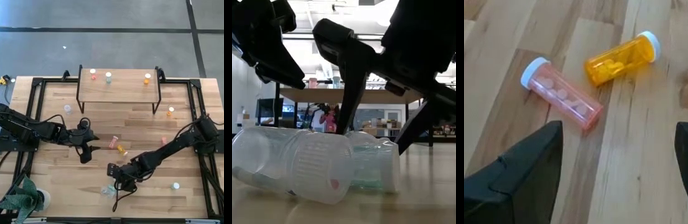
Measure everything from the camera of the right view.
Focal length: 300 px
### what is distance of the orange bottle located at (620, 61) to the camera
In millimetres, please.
Around 252 mm.

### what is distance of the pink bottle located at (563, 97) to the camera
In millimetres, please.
Around 228 mm.

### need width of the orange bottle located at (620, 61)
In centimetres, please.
Around 2.3 cm.

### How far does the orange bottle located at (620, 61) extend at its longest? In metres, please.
Around 0.066 m.

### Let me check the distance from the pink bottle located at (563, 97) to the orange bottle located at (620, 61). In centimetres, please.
Around 6.0 cm.

